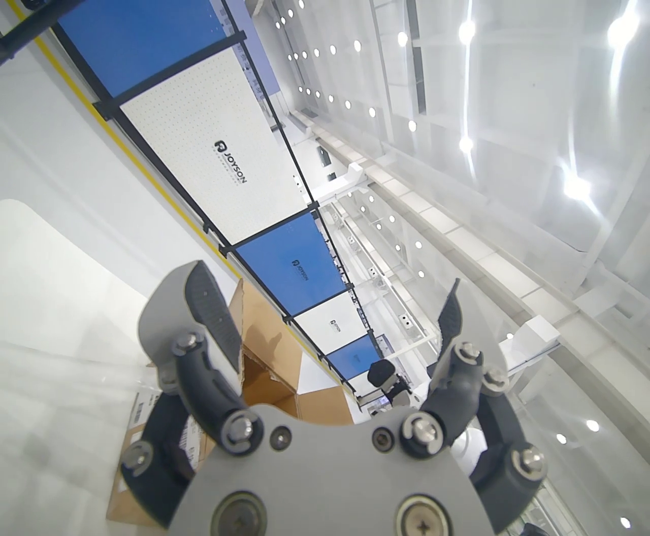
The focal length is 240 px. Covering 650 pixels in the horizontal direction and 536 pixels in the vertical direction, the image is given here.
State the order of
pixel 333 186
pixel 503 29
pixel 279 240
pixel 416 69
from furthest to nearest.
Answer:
pixel 333 186, pixel 416 69, pixel 503 29, pixel 279 240

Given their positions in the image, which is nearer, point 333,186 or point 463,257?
point 463,257

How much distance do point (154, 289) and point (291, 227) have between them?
1.552 m

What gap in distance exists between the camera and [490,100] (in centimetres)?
439.7

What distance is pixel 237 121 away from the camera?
196.4cm

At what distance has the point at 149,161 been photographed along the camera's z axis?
77.19 inches

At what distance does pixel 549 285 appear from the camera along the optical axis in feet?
15.962

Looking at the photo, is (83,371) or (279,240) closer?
(83,371)

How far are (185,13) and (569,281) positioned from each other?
6.788m

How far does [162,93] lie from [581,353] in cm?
665.8

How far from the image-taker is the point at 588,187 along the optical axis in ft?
11.983

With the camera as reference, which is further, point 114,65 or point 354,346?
point 354,346

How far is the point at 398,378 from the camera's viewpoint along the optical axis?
43.2cm

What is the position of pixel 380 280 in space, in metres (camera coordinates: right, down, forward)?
(1.649, 0.438, 8.259)

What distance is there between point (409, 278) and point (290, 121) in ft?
24.066

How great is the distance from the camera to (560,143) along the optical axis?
12.208 ft

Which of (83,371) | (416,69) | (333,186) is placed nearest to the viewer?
(83,371)

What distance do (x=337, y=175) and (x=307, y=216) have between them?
21.929ft

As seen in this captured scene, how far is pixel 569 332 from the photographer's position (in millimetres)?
4192

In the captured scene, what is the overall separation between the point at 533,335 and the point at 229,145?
18.683 feet

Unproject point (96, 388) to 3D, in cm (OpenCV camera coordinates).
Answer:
(-34.7, 17.8, 33.4)

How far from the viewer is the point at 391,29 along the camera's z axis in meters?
5.199

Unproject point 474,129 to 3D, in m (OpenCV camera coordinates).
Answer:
(3.007, -2.947, 4.989)
